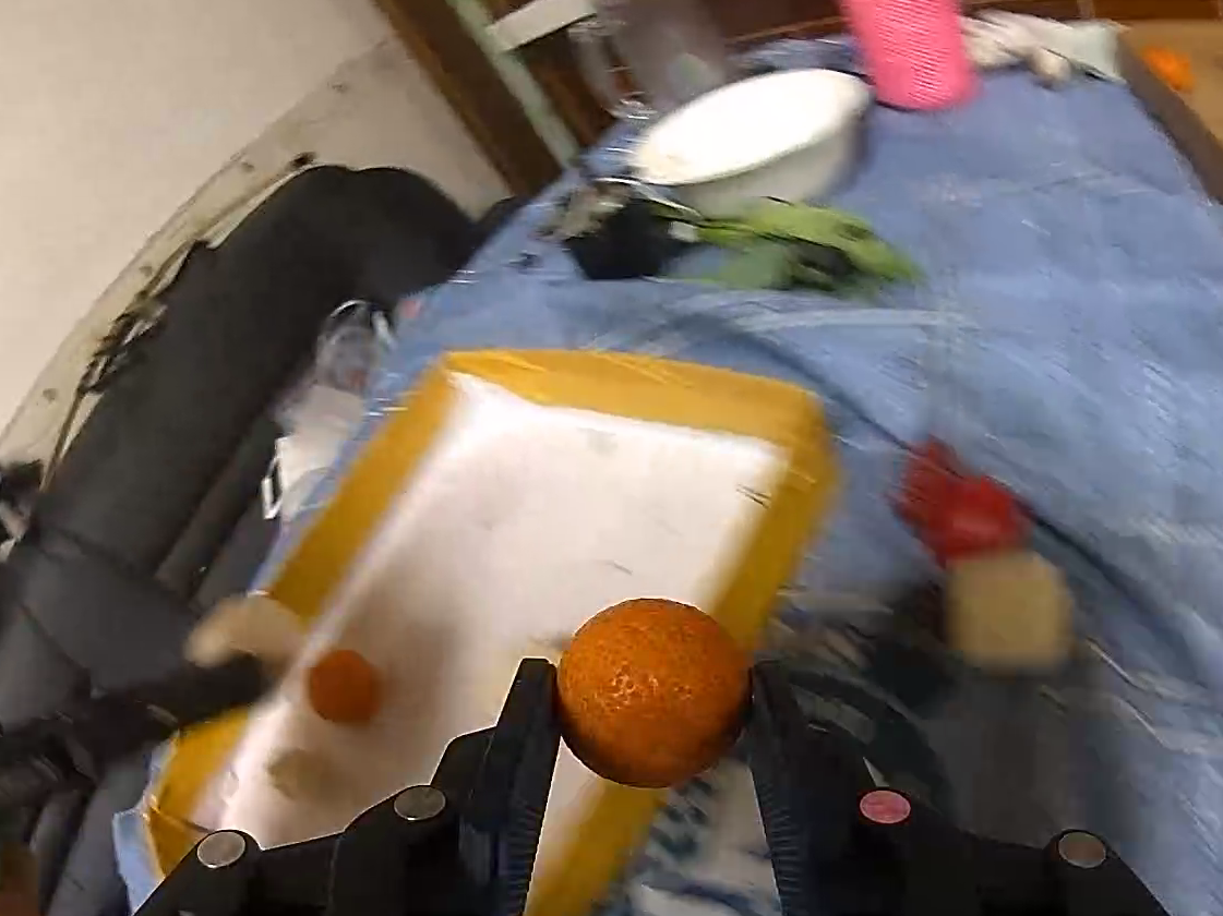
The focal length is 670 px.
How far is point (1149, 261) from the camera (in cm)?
21.6
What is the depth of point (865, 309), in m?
0.236
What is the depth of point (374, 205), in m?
1.058
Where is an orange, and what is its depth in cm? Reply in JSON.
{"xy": [651, 681], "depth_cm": 10.6}
